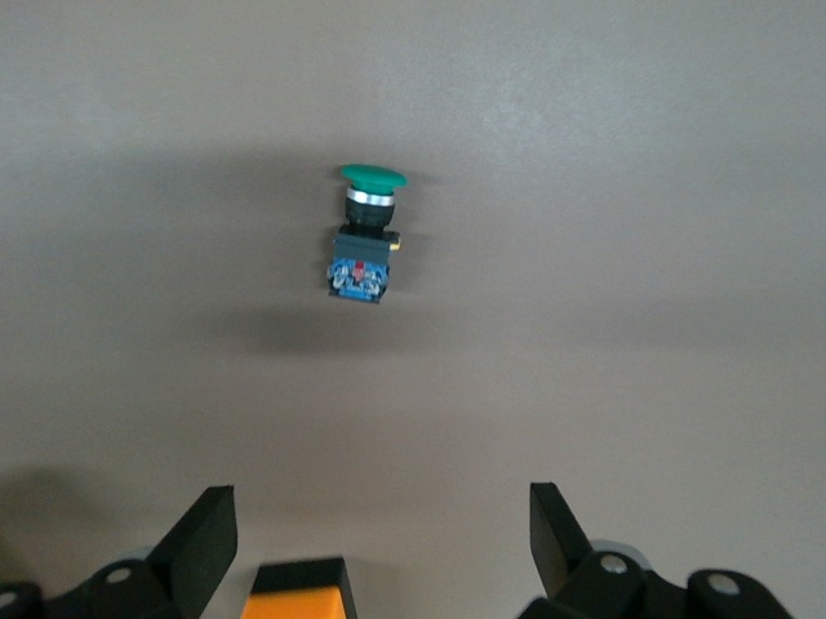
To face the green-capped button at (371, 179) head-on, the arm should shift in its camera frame up.
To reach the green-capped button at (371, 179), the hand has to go left.
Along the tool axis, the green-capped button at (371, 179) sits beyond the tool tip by 126 millimeters.
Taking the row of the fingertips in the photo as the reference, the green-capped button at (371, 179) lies above it.
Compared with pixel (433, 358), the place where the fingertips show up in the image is lower.
